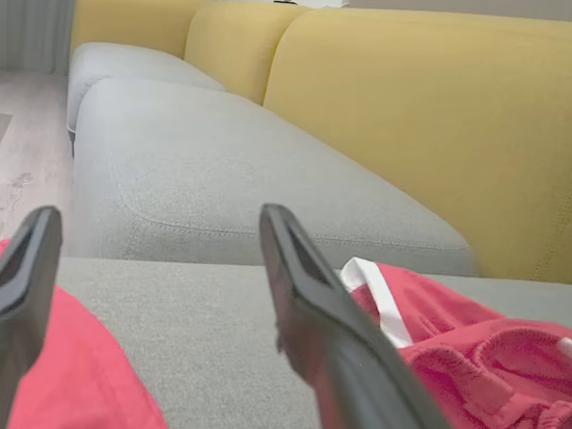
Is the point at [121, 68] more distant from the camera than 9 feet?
No.

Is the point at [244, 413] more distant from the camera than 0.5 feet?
Yes.

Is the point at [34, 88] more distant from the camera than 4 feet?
Yes.

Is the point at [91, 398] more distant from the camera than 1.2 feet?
No.

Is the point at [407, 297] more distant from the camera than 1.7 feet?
No.

